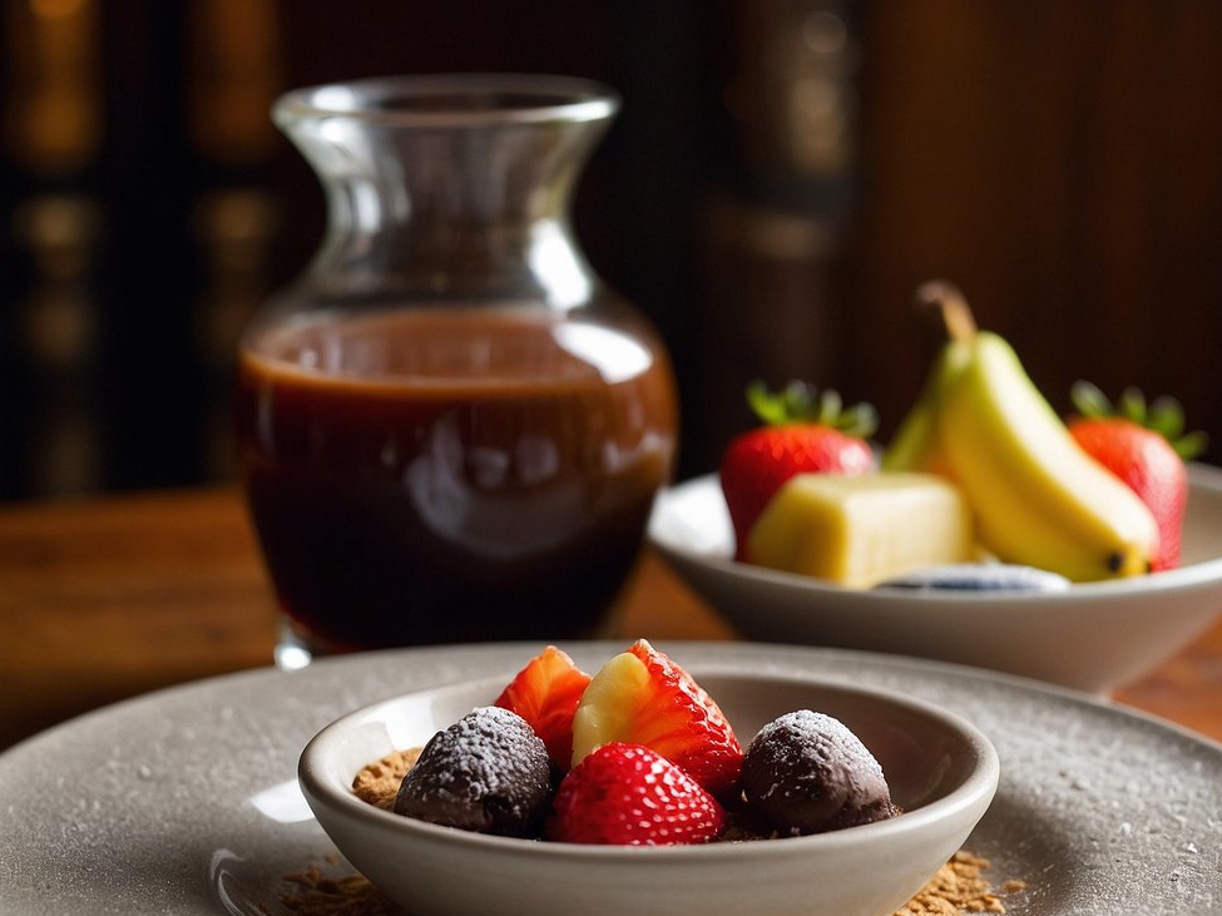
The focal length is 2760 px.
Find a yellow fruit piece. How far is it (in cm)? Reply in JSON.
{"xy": [862, 525], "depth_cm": 64.4}
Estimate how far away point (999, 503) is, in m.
0.674
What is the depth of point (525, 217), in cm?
66.3
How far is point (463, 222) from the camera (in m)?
0.656
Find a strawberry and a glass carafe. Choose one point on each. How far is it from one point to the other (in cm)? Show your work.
Strawberry: pixel (1141, 456), depth ≈ 68.0 cm
Glass carafe: pixel (448, 377), depth ≈ 64.3 cm
Offset across the image ≈ 16.9 cm
Depth offset = 68.0 − 64.3 = 3.7 cm
Straight-line distance = √(offset across the image² + depth offset²) = √(16.9² + 3.7²) = 17.3 cm
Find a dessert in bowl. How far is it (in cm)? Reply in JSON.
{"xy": [659, 886], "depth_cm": 45.2}
